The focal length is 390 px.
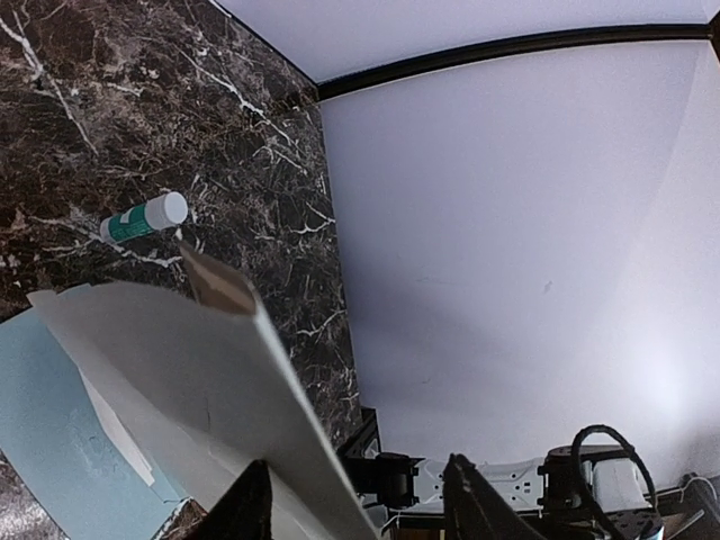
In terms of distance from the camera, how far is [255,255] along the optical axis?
0.490 m

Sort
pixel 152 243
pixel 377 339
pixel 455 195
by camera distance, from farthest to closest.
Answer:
pixel 377 339, pixel 455 195, pixel 152 243

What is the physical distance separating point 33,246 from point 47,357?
3.15 inches

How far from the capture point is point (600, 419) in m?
0.636

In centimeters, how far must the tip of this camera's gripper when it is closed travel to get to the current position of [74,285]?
26.8

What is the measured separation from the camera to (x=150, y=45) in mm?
330

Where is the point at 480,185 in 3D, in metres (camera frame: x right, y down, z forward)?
(0.258, -0.171, 0.724)

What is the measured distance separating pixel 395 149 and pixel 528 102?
0.300 metres

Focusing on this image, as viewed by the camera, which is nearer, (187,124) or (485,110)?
(187,124)

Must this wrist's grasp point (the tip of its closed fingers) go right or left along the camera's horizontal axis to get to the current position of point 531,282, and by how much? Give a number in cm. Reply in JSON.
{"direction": "right", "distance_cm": 34.8}

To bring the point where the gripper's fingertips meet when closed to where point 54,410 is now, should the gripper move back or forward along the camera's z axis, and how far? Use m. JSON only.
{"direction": "forward", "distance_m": 0.115}

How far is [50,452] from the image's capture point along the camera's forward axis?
194mm

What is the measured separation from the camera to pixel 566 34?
24.42 inches

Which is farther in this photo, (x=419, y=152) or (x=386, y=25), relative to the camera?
(x=419, y=152)

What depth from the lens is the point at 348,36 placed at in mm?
637

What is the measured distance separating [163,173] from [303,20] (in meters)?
0.412

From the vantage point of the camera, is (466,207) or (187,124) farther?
(466,207)

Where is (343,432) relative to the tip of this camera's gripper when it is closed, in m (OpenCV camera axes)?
(-0.015, 0.235, 0.562)

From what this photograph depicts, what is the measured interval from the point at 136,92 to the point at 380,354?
0.667 meters

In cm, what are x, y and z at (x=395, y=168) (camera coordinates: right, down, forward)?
(9.4, -21.6, 78.7)

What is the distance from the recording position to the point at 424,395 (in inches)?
30.46

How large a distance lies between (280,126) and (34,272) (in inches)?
18.07

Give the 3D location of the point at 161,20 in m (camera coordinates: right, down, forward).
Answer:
(-0.218, -0.289, 0.343)

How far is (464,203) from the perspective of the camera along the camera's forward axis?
0.738 meters

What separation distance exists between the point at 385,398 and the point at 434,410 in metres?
0.111

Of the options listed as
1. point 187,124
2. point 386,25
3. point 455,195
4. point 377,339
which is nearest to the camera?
point 187,124

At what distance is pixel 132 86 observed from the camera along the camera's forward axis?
12.21 inches
